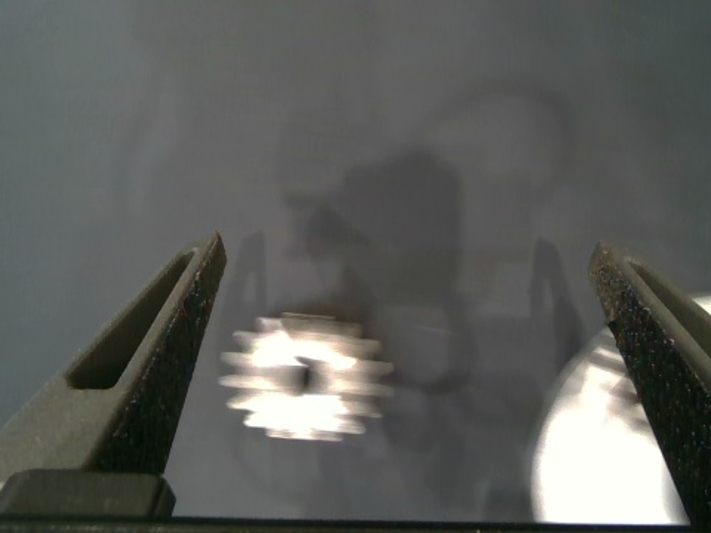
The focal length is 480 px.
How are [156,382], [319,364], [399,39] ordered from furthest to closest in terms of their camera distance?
[399,39] → [319,364] → [156,382]

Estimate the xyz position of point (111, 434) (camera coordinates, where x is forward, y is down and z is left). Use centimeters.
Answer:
(7.1, 2.5, 3.6)

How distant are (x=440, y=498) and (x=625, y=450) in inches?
2.79

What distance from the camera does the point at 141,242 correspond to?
0.175m

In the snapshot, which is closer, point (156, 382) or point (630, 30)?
point (156, 382)

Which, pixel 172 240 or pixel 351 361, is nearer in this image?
pixel 351 361

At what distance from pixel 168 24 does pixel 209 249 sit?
0.098 m

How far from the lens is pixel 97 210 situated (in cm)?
17.4

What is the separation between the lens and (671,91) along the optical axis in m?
0.165

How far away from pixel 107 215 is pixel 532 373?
0.544 feet

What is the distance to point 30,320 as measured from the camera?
0.590 ft

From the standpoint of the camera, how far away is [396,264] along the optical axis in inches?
6.84

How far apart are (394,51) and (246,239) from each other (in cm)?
8.4

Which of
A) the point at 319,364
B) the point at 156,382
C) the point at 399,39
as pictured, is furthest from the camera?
the point at 399,39

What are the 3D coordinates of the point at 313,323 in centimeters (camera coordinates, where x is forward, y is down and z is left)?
(17.7, 2.1, 1.5)

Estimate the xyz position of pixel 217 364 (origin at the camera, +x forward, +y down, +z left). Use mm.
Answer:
(180, 37, 51)

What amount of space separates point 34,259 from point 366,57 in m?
0.140

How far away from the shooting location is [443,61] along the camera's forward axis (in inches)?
6.50

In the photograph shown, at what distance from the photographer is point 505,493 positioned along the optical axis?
0.184 meters

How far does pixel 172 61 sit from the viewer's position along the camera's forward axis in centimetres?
16.8

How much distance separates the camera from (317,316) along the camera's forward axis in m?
0.177

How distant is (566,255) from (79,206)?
0.176 metres

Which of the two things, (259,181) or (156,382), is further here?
(259,181)
